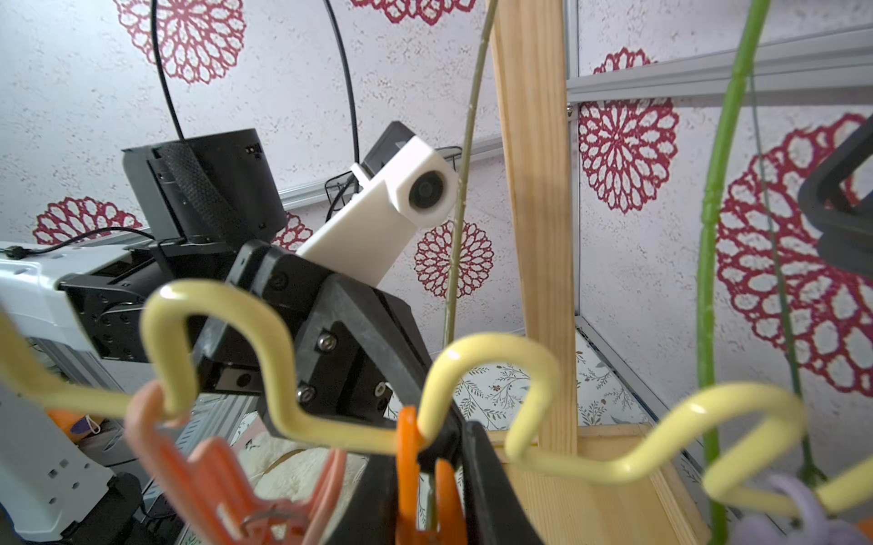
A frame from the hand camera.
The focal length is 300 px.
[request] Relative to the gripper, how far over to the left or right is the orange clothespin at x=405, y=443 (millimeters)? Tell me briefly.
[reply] For the orange clothespin at x=405, y=443: 6mm to the left.
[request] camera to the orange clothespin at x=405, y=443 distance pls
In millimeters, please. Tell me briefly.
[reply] About 68mm.
